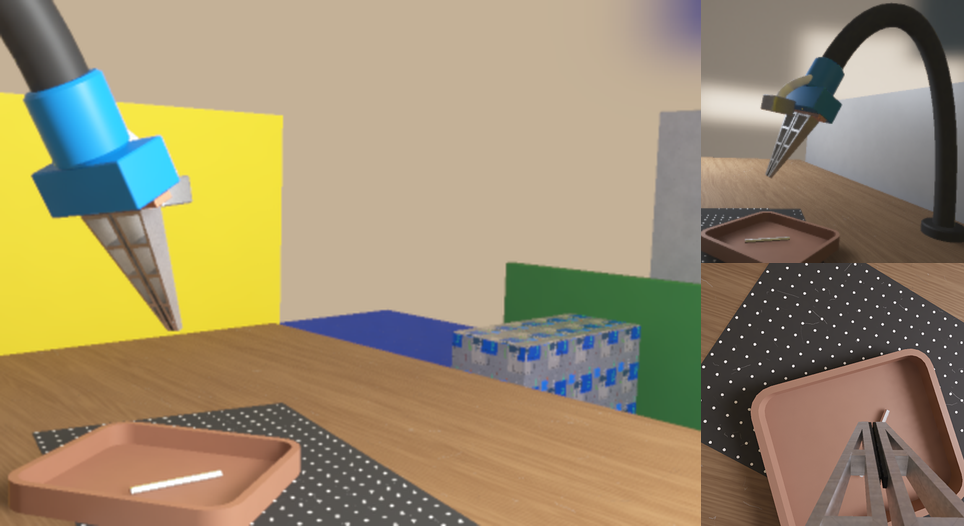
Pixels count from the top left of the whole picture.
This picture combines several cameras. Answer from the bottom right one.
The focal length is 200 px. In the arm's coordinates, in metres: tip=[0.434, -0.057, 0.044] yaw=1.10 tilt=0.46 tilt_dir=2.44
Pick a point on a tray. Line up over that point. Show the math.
Tray: at (829, 416)
Going straight down, the gripper lands at: (848, 417)
Error right in the image ≈ -0.020 m
Error up in the image ≈ 0.001 m
Image right, in the arm's axes = (cos(yaw), sin(yaw)) = (cos(1.10), sin(1.10)) = (0.454, 0.891)
Image up, in the arm's axes = (-sin(yaw), cos(yaw)) = (-0.891, 0.454)
Move = error right × image right + error up × image up = -0.020 × (0.454, 0.891) + 0.001 × (-0.891, 0.454) = (-0.010, -0.017) m
Target = tip + move = (0.434, -0.057) + (-0.010, -0.017) = (0.424, -0.074) m
Distance to move = √((-0.010)² + (-0.017)²) = 0.01972 m
Lined up to begin with (within 0.02 m)? 0.01972 < 0.02, so yes
